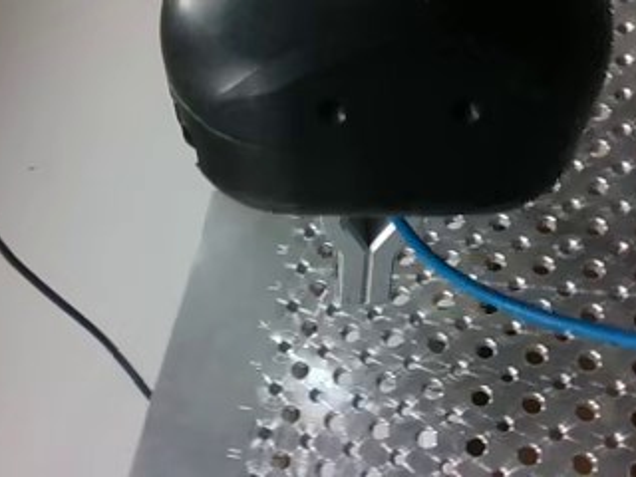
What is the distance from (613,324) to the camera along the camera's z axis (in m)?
0.246

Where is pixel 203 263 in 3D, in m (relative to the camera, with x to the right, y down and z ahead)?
(-0.059, 0.013, 0.314)

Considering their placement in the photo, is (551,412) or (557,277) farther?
(557,277)

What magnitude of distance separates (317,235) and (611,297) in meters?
0.135

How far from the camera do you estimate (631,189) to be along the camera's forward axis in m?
0.268

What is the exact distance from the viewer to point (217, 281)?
30.7cm

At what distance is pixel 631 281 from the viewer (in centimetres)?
25.2

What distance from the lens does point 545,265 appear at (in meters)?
0.268

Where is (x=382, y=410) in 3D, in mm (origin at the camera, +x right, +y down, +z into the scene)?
(28, 74, 257)

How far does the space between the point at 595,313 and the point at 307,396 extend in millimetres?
128

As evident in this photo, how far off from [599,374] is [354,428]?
0.332 ft

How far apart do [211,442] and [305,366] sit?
5.4cm

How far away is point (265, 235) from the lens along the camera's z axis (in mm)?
311

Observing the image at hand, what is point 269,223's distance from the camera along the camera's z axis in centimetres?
31.3

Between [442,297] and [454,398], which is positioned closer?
[454,398]

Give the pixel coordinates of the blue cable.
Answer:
(547, 317)

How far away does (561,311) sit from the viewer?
25.5 centimetres
